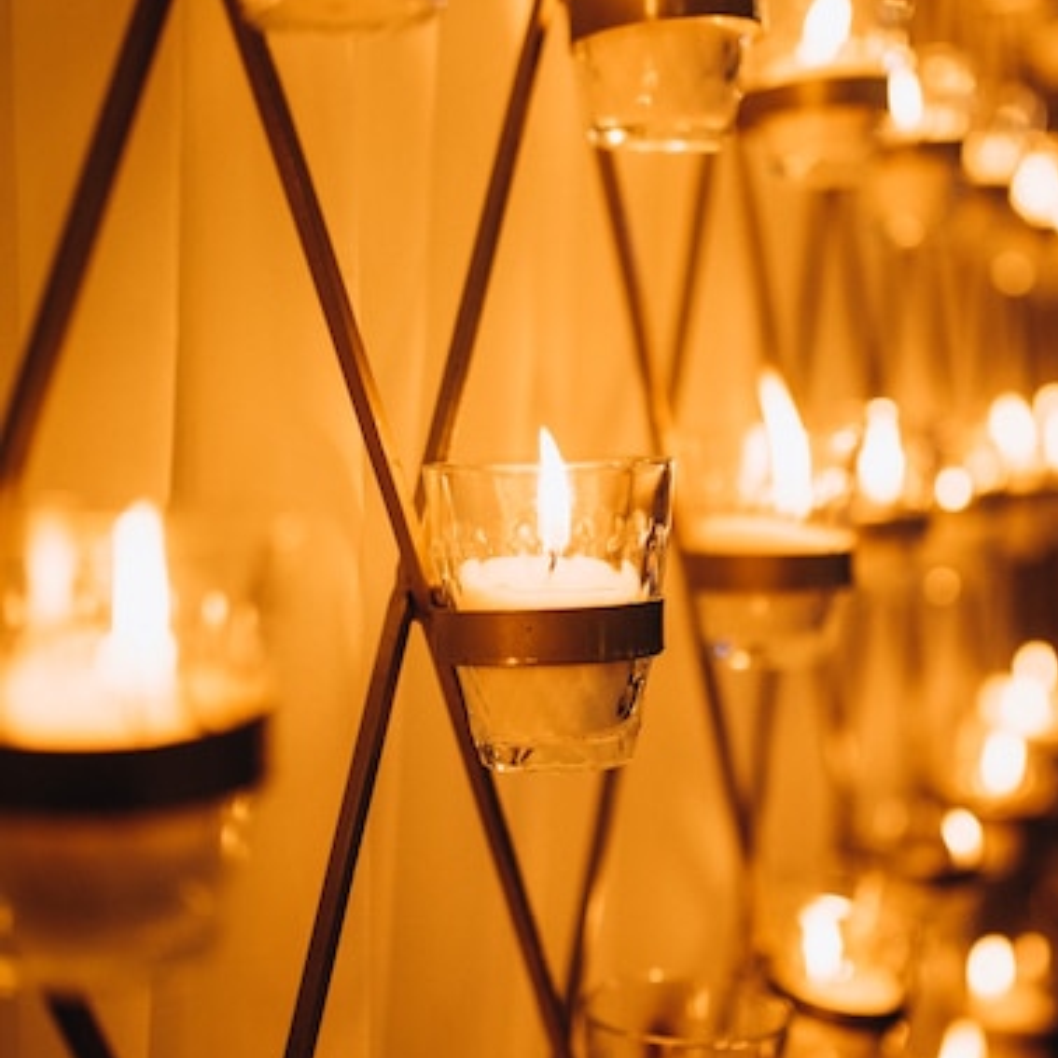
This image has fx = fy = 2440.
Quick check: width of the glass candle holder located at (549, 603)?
59 mm

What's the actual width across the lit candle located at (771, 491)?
50 mm

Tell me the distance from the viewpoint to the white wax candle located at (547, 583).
621 mm

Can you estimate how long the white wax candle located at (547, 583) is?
46 mm

